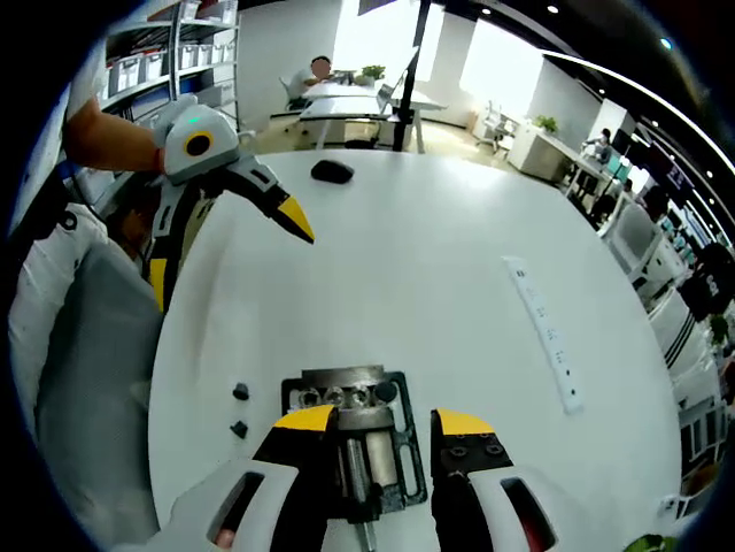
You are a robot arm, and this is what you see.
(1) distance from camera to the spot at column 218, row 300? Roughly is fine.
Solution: 29 cm.
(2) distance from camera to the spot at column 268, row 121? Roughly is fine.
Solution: 277 cm.
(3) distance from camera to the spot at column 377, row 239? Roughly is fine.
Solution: 39 cm.
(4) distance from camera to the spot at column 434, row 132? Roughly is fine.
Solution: 324 cm.
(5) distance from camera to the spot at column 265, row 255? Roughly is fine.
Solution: 34 cm.
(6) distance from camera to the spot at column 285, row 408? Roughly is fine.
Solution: 22 cm.
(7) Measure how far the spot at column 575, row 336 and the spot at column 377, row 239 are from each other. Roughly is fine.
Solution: 41 cm.
